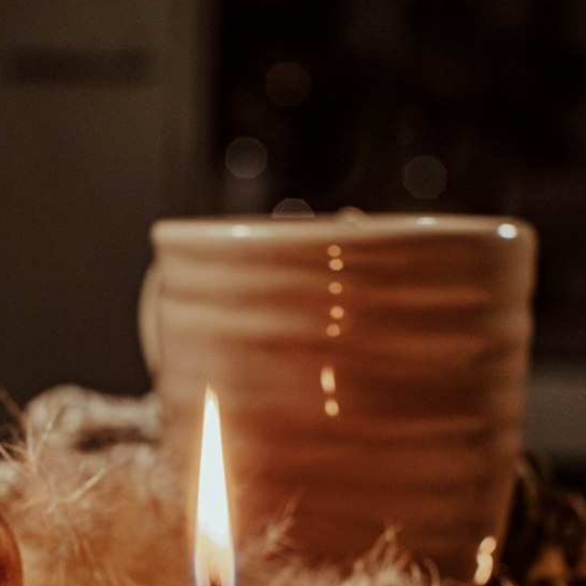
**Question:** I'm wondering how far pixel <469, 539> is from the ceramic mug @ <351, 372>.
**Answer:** 0.052 meters

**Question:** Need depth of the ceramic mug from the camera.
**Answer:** 0.624 meters

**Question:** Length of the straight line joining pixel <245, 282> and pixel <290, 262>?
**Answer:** 0.013 meters

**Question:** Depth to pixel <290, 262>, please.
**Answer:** 0.621 meters

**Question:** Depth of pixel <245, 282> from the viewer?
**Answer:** 0.627 meters

